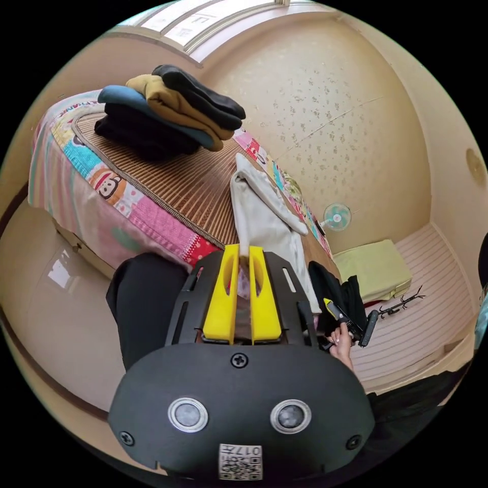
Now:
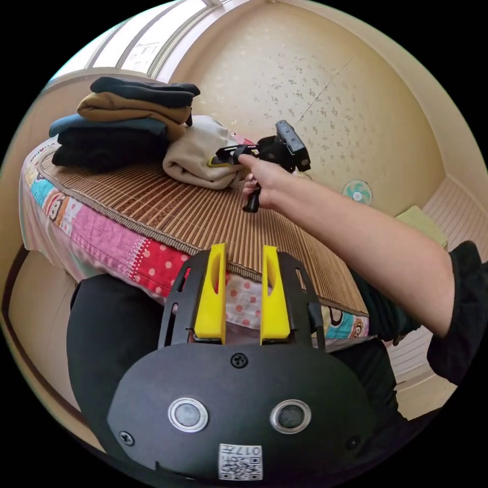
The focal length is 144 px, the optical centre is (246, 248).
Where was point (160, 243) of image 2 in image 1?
[206, 240]
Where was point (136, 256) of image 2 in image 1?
[191, 246]
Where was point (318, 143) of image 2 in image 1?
[317, 162]
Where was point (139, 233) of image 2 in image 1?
[193, 230]
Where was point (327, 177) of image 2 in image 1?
[315, 193]
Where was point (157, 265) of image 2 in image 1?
[203, 253]
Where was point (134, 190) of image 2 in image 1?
[182, 191]
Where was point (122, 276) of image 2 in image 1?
[177, 257]
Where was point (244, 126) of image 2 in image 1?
[255, 127]
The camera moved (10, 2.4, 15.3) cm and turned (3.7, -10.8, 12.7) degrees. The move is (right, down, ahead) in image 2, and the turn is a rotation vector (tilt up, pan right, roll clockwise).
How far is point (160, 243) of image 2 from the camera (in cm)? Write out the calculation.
In image 1: (206, 240)
Lens distortion: too large to triangulate
Depth ≈ 19.6 cm
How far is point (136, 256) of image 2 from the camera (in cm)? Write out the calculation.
In image 1: (191, 246)
Lens distortion: too large to triangulate
Depth ≈ 17.4 cm
